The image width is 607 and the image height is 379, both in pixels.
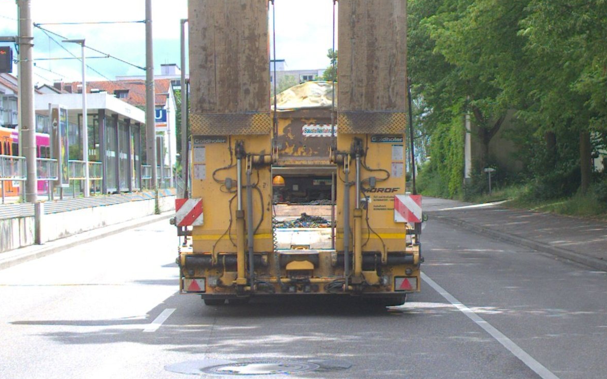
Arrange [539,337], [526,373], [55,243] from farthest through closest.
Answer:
[55,243] → [539,337] → [526,373]

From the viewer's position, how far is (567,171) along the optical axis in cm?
6444

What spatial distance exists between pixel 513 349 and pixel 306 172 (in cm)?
1379

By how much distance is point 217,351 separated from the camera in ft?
50.4

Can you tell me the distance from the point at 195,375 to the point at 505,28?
27.5 metres

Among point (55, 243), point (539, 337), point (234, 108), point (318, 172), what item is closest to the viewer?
point (539, 337)

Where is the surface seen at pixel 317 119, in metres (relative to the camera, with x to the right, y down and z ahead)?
(0.23, -1.15, 28.97)

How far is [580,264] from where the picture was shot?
2942 centimetres

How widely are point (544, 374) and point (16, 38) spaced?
77.9 ft

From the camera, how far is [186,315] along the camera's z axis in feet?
62.8

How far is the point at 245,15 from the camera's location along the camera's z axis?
57.9ft

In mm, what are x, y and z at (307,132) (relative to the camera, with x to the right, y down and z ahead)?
(61, -931, 28966)

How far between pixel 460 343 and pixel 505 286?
27.4 feet

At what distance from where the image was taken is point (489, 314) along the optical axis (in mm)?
19060

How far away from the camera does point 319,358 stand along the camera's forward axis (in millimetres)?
14805

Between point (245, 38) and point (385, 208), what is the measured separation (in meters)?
2.21

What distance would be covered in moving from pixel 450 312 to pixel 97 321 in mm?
3959

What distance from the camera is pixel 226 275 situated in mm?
18065

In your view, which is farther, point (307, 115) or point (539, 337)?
point (307, 115)

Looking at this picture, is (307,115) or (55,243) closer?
(307,115)

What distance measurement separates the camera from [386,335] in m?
17.0

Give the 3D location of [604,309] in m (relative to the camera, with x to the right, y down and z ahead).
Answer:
(3.40, 1.34, 19.76)

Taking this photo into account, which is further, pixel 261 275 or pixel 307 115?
pixel 307 115
